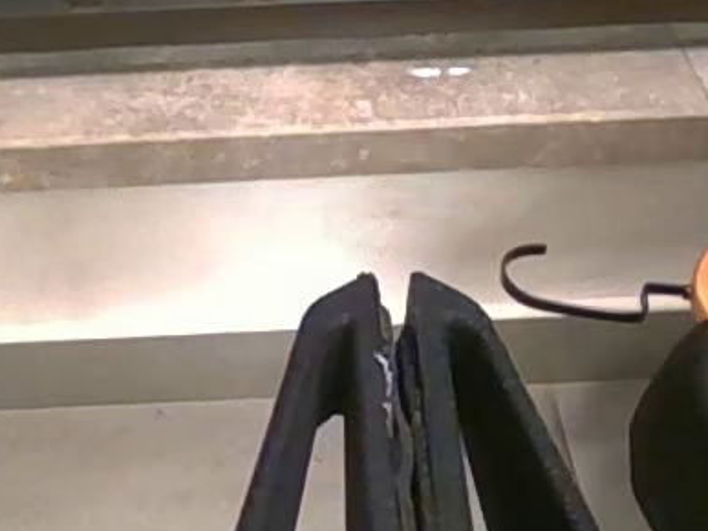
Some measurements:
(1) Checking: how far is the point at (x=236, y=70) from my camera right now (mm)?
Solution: 906 mm
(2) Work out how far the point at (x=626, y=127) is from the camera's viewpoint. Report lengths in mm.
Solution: 873 mm
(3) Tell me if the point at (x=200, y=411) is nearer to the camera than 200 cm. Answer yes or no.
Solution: yes
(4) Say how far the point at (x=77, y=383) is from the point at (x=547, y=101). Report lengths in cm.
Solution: 43.8 cm
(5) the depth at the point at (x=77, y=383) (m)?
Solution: 0.986 m
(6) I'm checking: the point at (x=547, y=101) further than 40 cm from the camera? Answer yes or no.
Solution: yes
